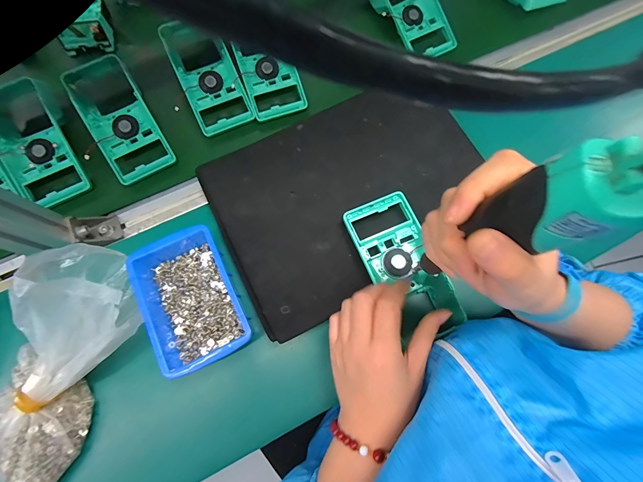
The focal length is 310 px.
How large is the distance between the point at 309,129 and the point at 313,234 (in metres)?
0.15

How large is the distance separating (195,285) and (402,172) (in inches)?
11.92

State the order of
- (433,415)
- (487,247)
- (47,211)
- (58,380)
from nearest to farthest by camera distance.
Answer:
(487,247) < (433,415) < (58,380) < (47,211)

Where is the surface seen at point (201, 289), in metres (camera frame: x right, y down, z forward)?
(-0.148, 0.060, 0.385)

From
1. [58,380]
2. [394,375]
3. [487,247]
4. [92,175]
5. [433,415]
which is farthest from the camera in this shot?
[92,175]

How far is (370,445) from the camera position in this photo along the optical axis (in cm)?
26.6

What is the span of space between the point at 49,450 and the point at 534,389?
45.9 cm

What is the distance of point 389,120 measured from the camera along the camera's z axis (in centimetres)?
43.0

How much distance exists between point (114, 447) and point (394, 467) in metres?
0.32

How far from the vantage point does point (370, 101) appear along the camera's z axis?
1.418 ft

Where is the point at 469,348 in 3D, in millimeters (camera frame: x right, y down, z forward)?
(128, 93, 269)

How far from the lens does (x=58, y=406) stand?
335 millimetres

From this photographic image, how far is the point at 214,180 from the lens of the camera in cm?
40.4

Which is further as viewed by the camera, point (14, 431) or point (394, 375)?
point (14, 431)

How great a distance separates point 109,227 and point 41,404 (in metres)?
0.21

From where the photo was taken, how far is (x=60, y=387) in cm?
30.7

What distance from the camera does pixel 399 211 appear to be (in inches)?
14.91

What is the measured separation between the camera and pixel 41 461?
0.32 metres

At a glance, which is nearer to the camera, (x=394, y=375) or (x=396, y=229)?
(x=394, y=375)

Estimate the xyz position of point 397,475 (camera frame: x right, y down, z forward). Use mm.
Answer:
(53, 163, 218)

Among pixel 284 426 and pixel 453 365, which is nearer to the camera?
pixel 453 365

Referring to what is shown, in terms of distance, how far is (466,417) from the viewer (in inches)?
8.88

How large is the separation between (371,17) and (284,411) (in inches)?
24.16
